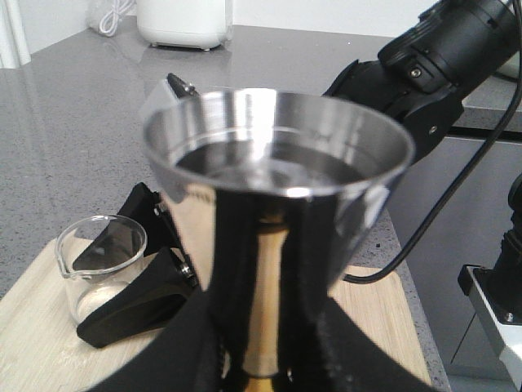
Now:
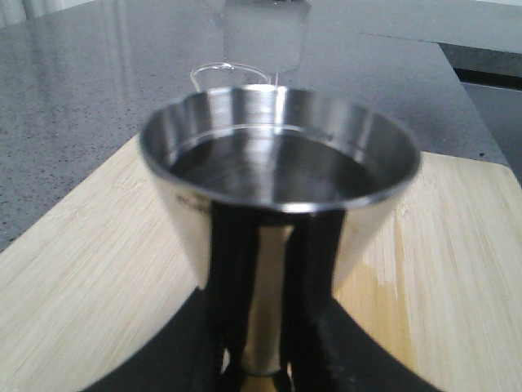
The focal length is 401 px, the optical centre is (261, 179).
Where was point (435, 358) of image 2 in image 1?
out of view
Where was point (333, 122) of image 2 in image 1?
moved
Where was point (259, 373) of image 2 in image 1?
moved
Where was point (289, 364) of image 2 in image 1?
moved
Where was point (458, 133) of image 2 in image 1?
hidden
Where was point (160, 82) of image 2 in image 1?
[57, 186]
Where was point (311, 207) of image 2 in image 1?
moved
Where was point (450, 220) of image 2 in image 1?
hidden
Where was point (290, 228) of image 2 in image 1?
moved
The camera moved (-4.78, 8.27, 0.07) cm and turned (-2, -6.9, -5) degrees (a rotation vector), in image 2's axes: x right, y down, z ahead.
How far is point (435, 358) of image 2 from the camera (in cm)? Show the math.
In image 1: out of view, so can't triangulate
Depth ≈ 16.5 cm
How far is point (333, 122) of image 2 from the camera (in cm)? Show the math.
In image 1: it moved, so can't triangulate
Depth ≈ 10.1 cm
